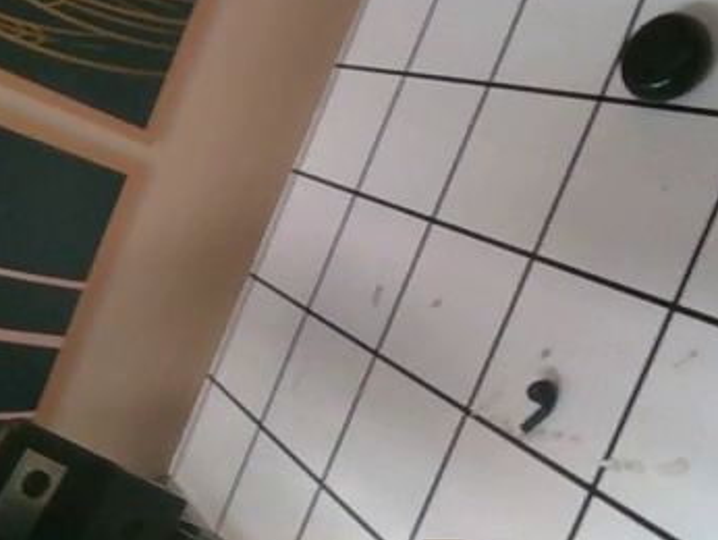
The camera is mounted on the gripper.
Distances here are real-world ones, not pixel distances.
Compute the norm of the vector from pixel (326,277) to pixel (216,424). Reply in plain English. Answer: Approximately 17.4 centimeters.
Tell me the distance between the camera and pixel (447,123). Reply in plain English. Answer: Its depth is about 58.4 centimeters.
what is distance between pixel (600,455) and pixel (413,11)
Reply in plain English. Answer: Approximately 39.7 centimeters.
How far do you reckon pixel (648,424) is from pixel (528,304)? Reply in plain English. Answer: Just about 10.8 centimeters.
In this picture, how far from the camera is pixel (326,277)? Reply in plain English. Answer: Approximately 64.7 centimeters.
Is pixel (600,455) further back in the scene than pixel (413,11)? Yes or no? Answer: no
